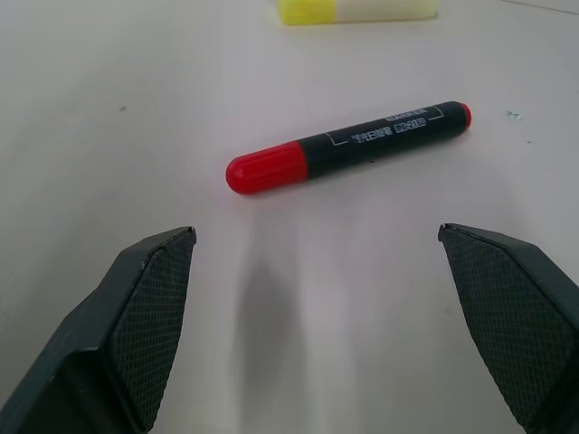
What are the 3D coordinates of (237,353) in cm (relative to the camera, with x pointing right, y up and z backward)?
(-1.5, -4.2, -11.1)

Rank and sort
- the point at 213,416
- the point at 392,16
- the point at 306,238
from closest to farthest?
the point at 213,416, the point at 306,238, the point at 392,16

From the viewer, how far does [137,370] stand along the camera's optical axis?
0.062 m

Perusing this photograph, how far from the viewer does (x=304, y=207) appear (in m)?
0.147

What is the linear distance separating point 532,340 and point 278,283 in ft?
0.255

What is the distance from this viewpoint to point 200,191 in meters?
0.147

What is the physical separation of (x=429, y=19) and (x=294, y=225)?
8.12 inches

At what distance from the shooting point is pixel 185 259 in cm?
9.4

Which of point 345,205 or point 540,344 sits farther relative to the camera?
point 345,205

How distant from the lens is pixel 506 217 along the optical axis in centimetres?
15.3

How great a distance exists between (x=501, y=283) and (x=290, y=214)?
3.31 inches

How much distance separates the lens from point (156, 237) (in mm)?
89

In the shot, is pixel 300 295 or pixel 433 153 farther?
pixel 433 153

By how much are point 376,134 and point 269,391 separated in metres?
0.111

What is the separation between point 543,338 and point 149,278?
0.073 metres

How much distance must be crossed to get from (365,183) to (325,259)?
0.044 metres

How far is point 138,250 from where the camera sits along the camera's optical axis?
2.98 inches

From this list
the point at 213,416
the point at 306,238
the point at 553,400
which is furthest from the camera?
the point at 306,238

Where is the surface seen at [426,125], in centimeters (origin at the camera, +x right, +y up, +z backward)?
(6.5, 4.3, -16.5)

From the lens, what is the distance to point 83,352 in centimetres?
5.4

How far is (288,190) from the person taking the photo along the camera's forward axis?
151 millimetres

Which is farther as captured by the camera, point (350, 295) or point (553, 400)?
point (350, 295)

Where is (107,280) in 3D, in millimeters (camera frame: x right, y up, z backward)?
(-34, -12, -67)
